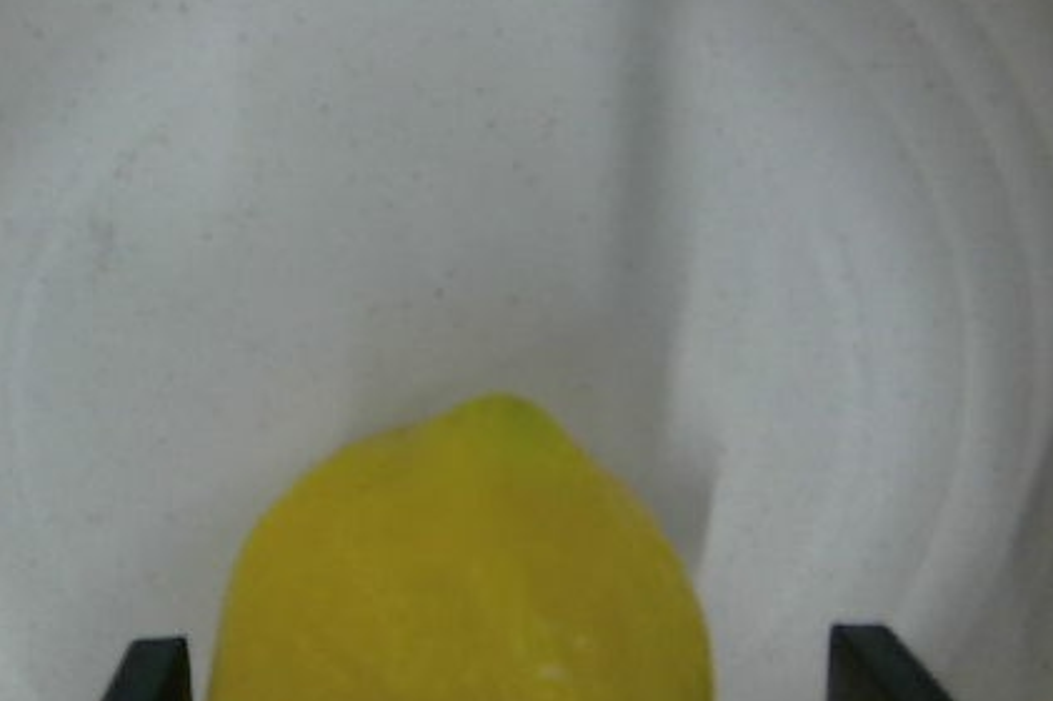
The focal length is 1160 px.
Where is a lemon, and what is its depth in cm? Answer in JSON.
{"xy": [458, 662], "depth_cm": 11.5}
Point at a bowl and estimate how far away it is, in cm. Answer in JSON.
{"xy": [266, 53], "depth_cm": 14.6}
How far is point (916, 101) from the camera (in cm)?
14.5
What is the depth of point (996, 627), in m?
0.161
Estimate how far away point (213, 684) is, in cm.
13.4
